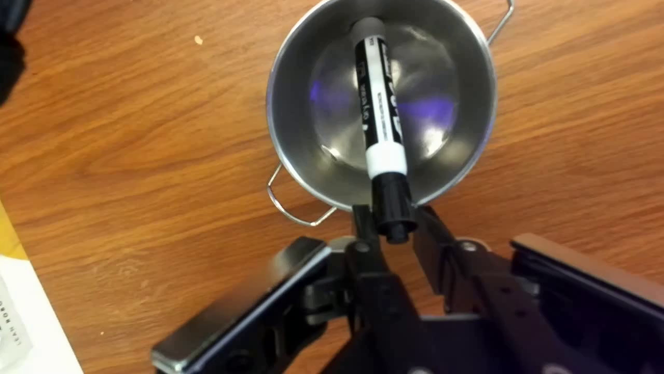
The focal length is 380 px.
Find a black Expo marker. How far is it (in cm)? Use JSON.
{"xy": [381, 126], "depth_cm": 16.5}
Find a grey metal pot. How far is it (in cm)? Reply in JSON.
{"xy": [443, 76], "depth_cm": 19.2}
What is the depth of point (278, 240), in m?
0.258
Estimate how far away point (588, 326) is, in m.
0.104
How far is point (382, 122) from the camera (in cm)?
16.6
